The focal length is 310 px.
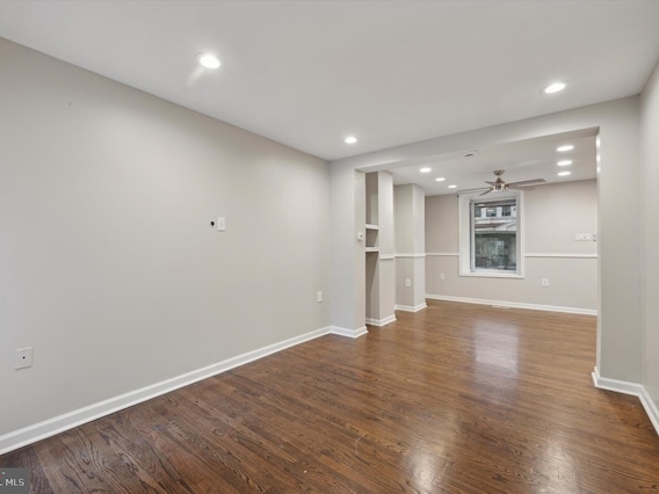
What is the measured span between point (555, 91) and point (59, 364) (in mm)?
4025

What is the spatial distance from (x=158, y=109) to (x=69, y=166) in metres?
0.82

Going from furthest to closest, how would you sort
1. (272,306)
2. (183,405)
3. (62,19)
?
(272,306), (183,405), (62,19)

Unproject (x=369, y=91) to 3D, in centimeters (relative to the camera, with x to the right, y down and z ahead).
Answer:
(31, -121, 239)

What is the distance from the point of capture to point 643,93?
7.77ft

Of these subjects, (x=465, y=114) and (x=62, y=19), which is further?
(x=465, y=114)

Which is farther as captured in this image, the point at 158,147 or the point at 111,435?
the point at 158,147

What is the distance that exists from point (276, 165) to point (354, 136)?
934 millimetres

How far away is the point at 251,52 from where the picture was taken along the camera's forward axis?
1894 mm

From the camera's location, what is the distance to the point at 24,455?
1695 mm

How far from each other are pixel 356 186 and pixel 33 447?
3727 mm

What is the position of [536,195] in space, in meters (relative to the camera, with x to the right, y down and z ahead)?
(3.96, -0.99, 6.01)

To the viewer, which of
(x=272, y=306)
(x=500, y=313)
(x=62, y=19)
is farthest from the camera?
(x=500, y=313)

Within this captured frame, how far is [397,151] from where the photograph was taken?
3.69m

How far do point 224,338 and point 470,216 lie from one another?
5922 millimetres

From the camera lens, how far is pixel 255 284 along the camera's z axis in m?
3.25

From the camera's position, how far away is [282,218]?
3.56m

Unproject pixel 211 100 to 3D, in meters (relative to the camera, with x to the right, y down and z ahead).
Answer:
(-0.98, -1.21, 2.51)

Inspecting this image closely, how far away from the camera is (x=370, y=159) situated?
390cm

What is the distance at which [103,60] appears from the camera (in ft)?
6.42

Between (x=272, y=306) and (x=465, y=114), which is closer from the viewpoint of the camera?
(x=465, y=114)

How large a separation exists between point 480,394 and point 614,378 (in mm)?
1123

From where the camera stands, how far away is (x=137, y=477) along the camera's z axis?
156 centimetres
